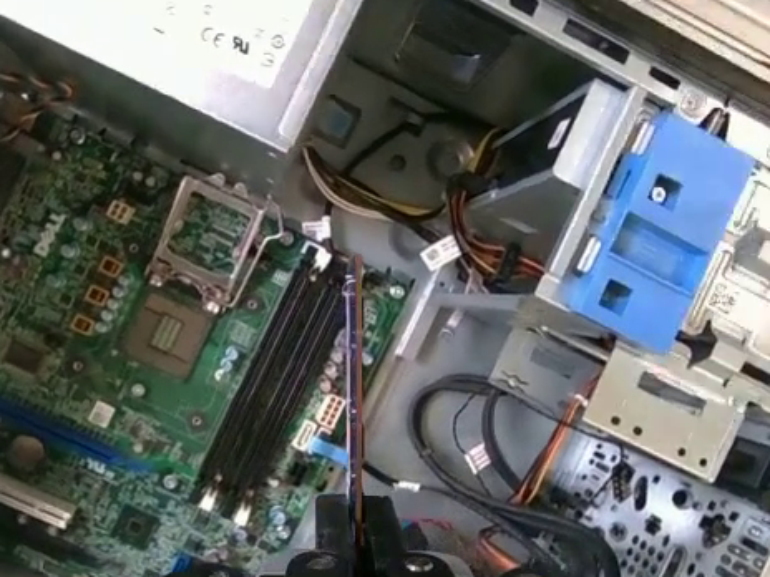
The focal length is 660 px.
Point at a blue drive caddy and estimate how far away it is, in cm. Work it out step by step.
Position in the image: (657, 224)
Edges: (609, 330), (701, 130)
Size in the image = √((701 − 609)² + (330 − 130)²) = 220 px
True size ≈ 8.1 cm
Depth = focal length × true size / size in the image = 660 × 8.1 / 220 = 24.3 cm
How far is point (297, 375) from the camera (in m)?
0.377
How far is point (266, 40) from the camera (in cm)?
23.7
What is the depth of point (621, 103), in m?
0.244
